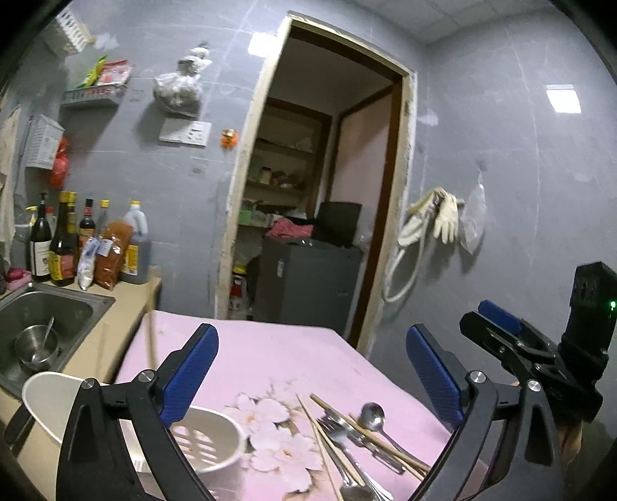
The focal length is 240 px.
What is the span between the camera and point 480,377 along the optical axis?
0.061 metres

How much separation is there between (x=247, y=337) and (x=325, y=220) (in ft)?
4.443

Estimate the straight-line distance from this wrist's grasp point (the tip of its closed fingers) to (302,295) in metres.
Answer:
1.215

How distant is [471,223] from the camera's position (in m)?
0.719

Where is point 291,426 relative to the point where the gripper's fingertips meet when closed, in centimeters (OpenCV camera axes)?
(-2.5, 19.2, 13.4)

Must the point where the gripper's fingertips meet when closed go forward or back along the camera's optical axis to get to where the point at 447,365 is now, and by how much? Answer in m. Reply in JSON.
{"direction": "back", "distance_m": 0.058}

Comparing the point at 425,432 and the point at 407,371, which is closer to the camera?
the point at 425,432

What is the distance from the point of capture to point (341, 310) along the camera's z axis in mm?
1485

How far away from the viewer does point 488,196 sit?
0.705 meters

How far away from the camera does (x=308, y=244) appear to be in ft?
4.874

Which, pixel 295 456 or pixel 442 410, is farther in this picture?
pixel 295 456

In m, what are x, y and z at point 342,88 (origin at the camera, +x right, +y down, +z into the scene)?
(0.288, -1.539, 1.702)

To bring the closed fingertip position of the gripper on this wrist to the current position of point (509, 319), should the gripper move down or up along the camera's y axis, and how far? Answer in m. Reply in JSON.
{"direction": "down", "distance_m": 0.025}

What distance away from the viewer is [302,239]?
173.3 centimetres

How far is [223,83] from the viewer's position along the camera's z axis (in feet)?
2.058

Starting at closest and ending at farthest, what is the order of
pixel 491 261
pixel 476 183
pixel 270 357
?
pixel 270 357
pixel 491 261
pixel 476 183

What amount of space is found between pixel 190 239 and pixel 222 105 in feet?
1.577

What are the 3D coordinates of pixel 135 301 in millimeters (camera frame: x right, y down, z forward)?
(-451, 106, 487)

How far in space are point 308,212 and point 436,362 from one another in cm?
211.4

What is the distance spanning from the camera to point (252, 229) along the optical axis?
80.28 inches

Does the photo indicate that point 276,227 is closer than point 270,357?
No

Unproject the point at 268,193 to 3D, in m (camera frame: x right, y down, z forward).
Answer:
(-0.374, -0.600, 2.046)

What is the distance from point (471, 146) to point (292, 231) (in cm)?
143.7

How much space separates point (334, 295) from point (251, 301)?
742 millimetres

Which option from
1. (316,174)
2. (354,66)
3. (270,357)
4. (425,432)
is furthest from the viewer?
(316,174)

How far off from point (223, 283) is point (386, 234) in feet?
2.456

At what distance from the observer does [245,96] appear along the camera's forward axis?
675mm
